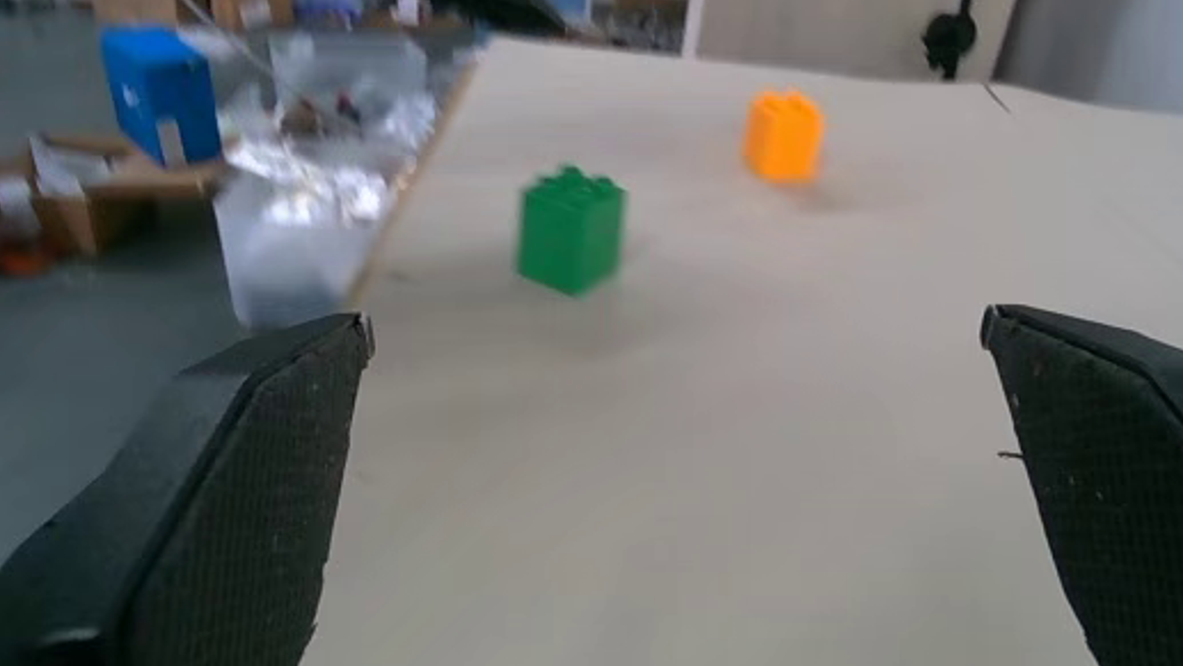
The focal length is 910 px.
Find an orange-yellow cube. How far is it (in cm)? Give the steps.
Location: (783, 129)
Opposite edges: (777, 182), (790, 91)
Size in the image = √((790 - 777)² + (182 - 91)²) = 92 px
Actual size ≈ 5.0 cm
Depth = focal length × actual size / size in the image = 910 × 5.0 / 92 = 49.5 cm
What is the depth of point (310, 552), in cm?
8.4
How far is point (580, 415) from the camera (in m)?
0.292
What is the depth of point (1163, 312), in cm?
40.5
